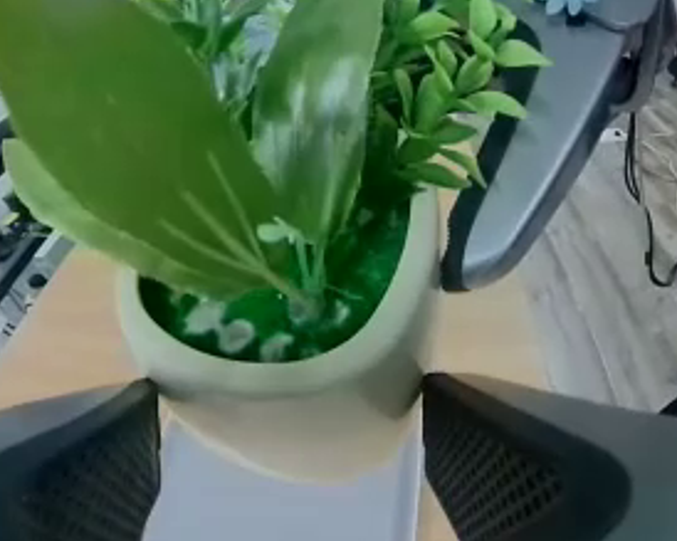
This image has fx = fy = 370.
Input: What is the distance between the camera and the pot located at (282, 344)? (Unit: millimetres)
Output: The pot located at (282, 344) sits about 84 mm away.
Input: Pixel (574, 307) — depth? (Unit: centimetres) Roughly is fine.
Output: It's 130 cm away.
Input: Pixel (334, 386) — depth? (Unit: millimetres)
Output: Roughly 75 mm.
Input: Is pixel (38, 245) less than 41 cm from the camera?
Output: no
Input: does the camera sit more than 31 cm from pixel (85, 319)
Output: yes
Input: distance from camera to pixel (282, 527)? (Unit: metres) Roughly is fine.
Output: Maybe 0.32 m.
